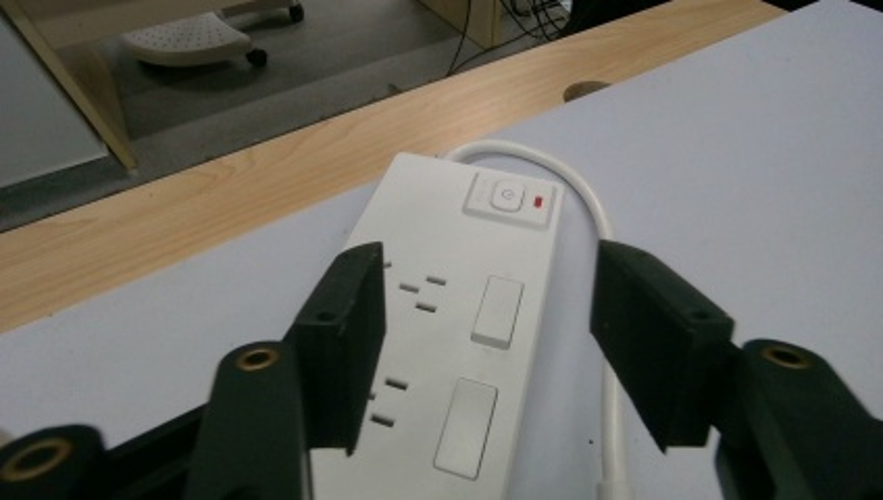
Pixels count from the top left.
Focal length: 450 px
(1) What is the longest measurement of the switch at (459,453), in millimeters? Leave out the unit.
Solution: 28
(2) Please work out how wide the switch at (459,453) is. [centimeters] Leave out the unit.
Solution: 1.3
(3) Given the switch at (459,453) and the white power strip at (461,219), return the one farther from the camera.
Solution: white power strip
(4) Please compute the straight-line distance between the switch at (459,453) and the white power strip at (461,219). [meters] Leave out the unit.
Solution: 0.097
